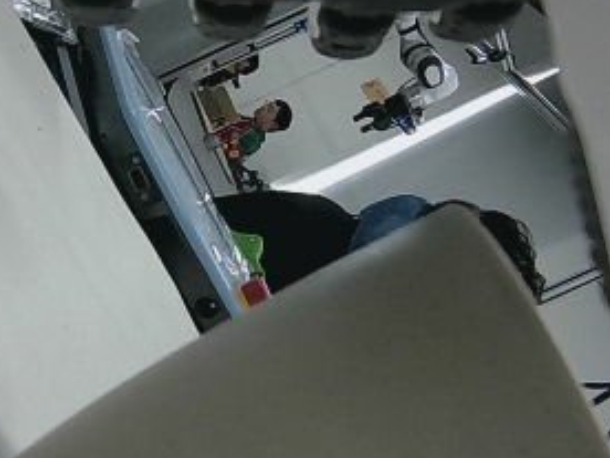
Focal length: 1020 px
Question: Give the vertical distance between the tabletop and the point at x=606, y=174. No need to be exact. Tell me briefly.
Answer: It's 106 millimeters up.

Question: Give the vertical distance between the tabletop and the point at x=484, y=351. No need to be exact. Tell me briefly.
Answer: It's 96 millimeters up.

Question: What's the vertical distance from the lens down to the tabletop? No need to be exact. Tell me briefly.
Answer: It's 81 millimeters up.

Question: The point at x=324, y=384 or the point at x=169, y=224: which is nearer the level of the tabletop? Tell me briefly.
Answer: The point at x=169, y=224 is lower.

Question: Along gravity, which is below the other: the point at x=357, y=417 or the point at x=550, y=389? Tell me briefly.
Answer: The point at x=357, y=417 is lower.

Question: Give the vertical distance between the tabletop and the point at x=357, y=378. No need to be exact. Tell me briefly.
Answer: Its height is 79 millimeters.

